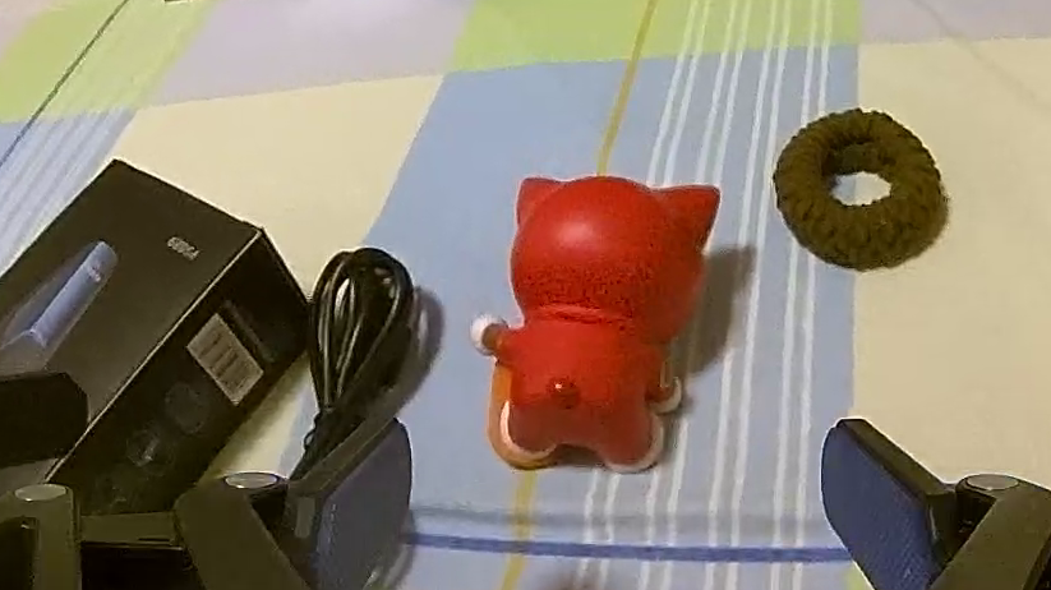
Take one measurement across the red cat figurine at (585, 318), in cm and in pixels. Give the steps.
Physical span: about 6.5 cm
Edges: (558, 455), (615, 177)
Span in the image = sqrt((615 - 558)^2 + (455 - 177)^2) = 284 px
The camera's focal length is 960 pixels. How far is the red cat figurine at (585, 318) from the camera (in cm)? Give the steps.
Depth = focal length * physical span / span in the image = 960 * 6.5 / 284 = 22.0 cm
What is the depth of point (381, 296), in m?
0.25
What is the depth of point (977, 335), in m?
0.22
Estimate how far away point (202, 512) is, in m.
0.09
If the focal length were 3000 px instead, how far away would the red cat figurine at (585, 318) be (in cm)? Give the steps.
Depth = focal length * physical span / span in the image = 3000 * 6.5 / 284 = 68.7 cm
